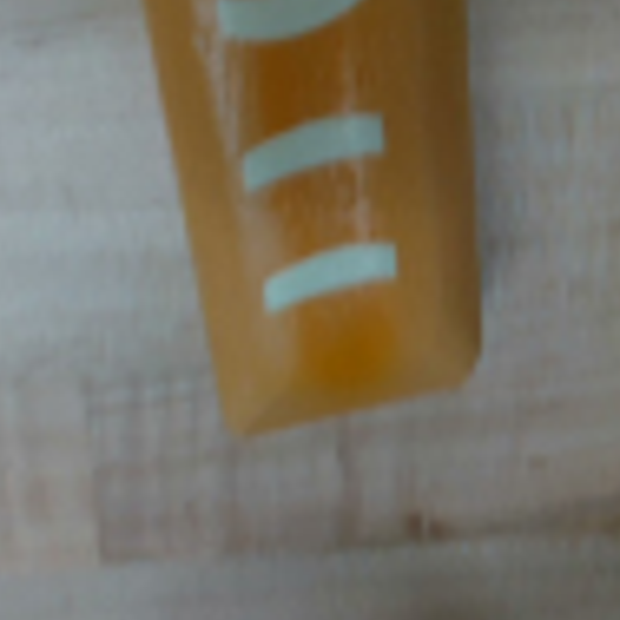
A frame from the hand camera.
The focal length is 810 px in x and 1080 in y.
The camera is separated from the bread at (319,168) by 5 in.
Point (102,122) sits 6 in from the camera.
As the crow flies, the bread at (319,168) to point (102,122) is 2 in.
